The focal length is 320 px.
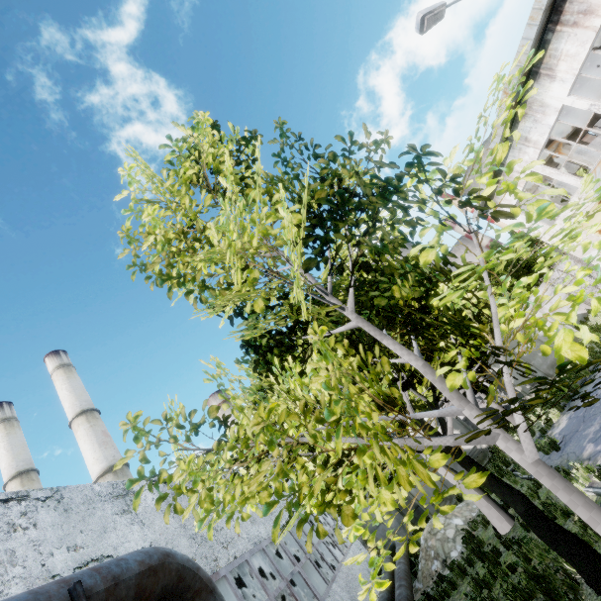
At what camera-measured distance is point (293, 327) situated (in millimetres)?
5006

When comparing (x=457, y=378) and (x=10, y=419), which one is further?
(x=10, y=419)

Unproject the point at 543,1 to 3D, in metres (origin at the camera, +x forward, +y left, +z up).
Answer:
(12.53, -9.69, 11.96)

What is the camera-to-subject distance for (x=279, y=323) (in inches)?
145

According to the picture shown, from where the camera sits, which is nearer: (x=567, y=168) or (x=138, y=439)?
(x=138, y=439)

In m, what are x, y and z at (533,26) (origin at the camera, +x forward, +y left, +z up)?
(13.31, -9.86, 11.64)

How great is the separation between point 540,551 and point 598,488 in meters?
2.16

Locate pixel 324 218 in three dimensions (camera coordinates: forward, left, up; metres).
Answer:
(4.25, -0.32, 1.11)

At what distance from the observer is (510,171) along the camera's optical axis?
8.91 feet

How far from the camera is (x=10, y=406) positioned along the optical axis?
31.8 metres

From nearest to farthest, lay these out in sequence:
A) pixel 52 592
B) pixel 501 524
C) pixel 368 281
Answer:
pixel 52 592
pixel 368 281
pixel 501 524

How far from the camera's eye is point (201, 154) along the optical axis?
536 cm

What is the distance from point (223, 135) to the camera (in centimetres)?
549

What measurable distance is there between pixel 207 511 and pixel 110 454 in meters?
29.7

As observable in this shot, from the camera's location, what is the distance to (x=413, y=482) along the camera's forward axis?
9.86 feet

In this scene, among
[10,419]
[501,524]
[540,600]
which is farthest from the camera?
[10,419]

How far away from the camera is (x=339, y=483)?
3.55 metres

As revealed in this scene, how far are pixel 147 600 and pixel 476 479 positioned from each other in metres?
3.79

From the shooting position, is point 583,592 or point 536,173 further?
point 583,592

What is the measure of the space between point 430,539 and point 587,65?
100 feet

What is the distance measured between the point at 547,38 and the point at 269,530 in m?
23.1

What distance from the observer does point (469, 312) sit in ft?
11.7

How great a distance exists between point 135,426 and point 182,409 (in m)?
0.44
